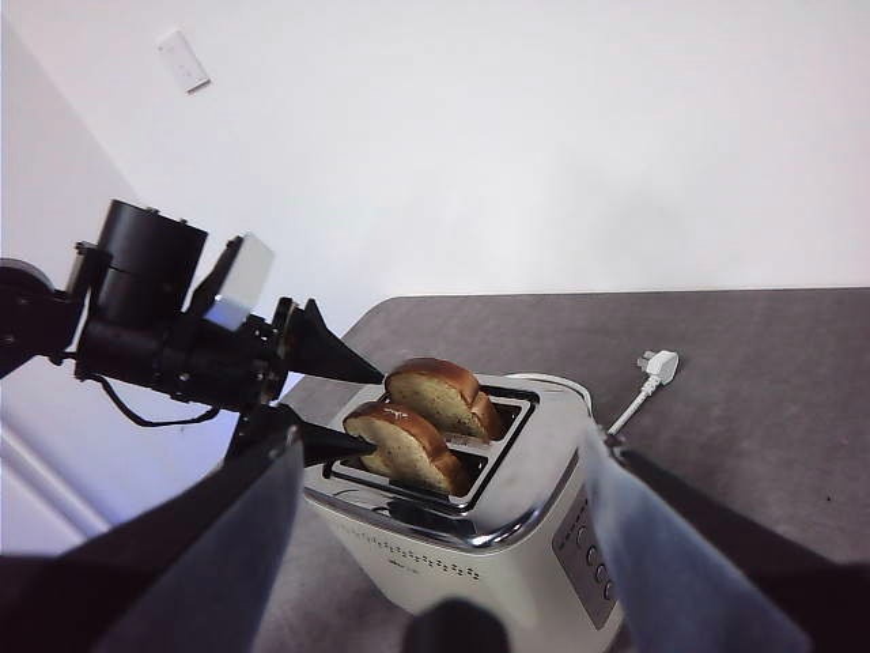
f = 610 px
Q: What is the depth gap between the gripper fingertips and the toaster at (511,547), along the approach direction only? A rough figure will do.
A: 8 in
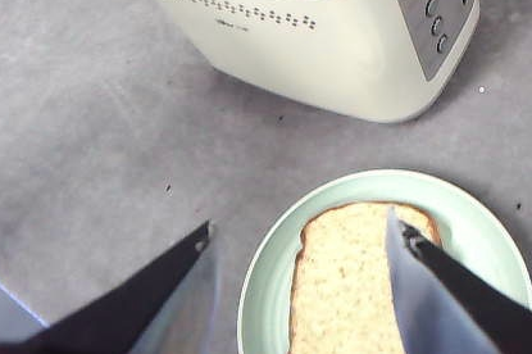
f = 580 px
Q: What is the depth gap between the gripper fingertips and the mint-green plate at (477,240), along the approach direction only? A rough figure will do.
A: 9 in
